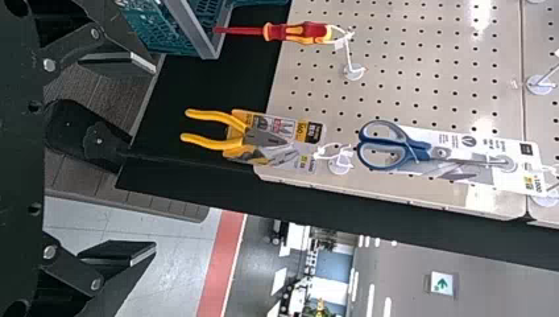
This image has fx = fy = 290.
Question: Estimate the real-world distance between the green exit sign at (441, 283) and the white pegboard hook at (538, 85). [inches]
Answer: 133.7 in

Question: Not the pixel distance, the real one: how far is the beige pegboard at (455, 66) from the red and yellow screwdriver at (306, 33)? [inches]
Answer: 10.1 in

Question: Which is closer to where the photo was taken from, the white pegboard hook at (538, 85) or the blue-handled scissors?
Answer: the blue-handled scissors

